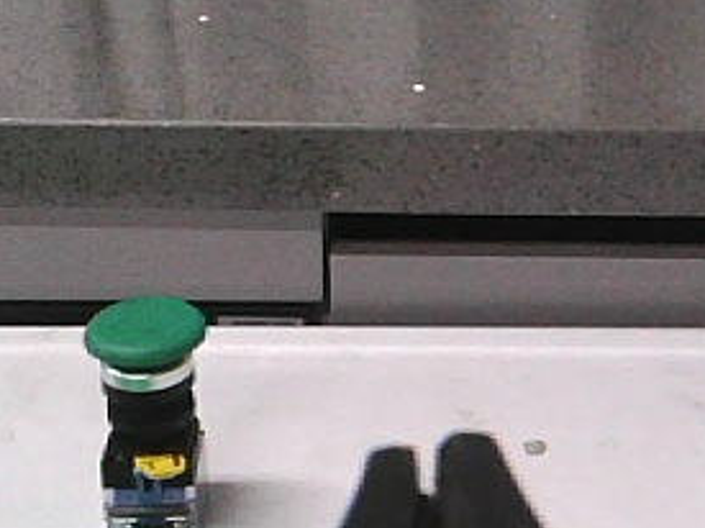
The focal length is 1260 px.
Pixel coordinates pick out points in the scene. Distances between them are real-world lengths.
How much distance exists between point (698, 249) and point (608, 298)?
4.5 centimetres

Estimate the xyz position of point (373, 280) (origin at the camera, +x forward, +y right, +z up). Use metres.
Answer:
(0.563, 0.009, -0.007)

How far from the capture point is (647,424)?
0.495 meters

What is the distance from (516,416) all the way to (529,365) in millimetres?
41

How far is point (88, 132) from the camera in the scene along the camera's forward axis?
20.61 inches

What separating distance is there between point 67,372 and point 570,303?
0.219 metres

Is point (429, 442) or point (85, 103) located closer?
point (429, 442)

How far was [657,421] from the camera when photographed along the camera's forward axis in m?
0.496

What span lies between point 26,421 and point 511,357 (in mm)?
199

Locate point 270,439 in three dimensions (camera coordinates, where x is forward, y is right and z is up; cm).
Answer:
(49.0, -3.1, -6.7)

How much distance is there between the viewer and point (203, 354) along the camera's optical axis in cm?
54.6

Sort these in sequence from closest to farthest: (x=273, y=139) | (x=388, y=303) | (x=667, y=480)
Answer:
1. (x=667, y=480)
2. (x=273, y=139)
3. (x=388, y=303)

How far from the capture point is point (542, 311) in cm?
56.7

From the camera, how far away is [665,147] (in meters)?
0.515

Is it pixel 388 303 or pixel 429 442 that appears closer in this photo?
pixel 429 442

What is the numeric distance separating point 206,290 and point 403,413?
0.387 feet

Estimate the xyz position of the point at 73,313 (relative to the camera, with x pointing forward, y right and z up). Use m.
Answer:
(0.578, -0.125, -0.022)

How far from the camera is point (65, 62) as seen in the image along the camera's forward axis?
23.62 inches

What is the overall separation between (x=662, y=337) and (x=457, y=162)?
125 mm

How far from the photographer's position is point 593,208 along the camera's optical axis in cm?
52.8

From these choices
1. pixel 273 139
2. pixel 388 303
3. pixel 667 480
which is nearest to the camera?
pixel 667 480

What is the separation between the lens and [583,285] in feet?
1.836
